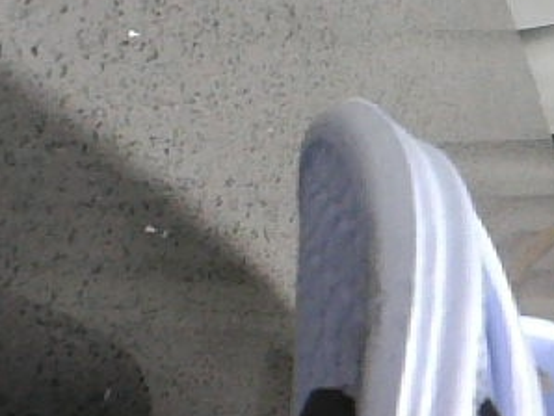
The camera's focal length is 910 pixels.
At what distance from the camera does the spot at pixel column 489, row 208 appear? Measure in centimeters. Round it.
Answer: 67
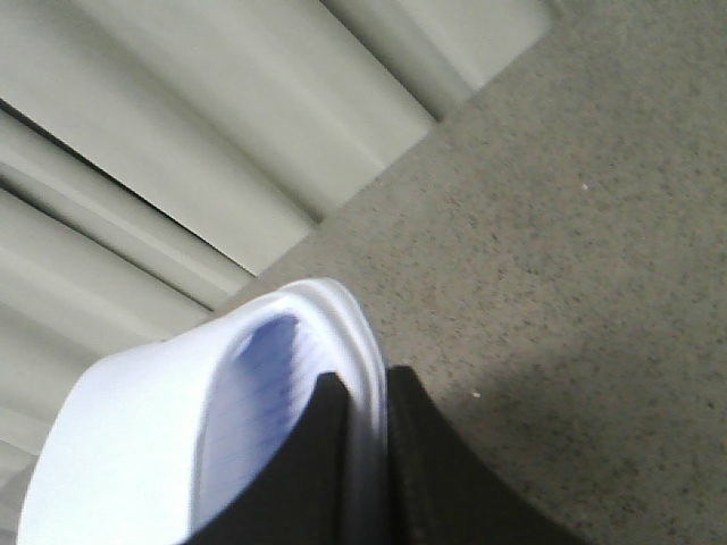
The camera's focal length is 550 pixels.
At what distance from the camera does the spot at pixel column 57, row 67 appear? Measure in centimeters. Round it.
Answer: 47
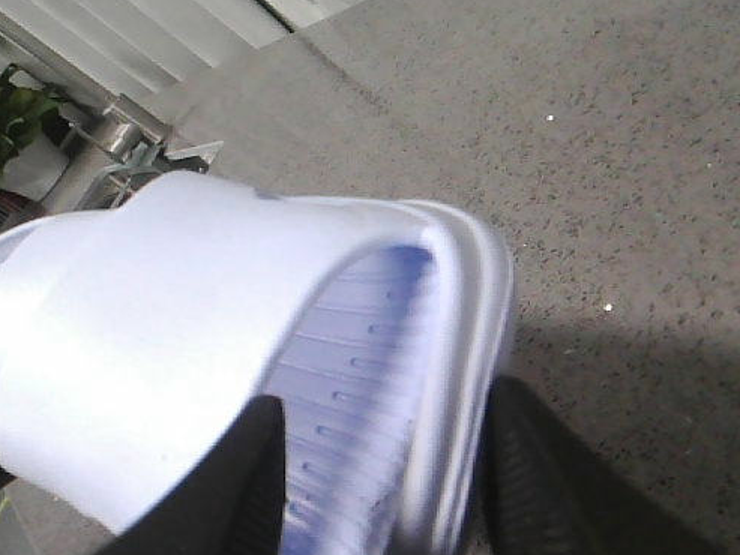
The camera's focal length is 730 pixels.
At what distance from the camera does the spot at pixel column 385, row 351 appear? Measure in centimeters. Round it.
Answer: 17
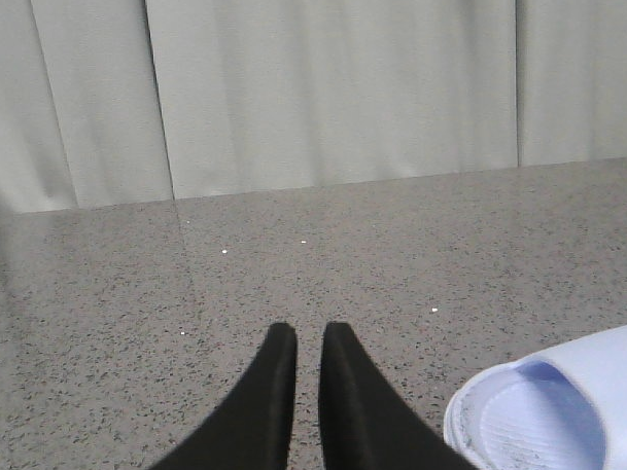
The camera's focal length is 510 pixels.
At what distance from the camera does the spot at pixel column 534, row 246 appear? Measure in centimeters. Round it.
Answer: 41
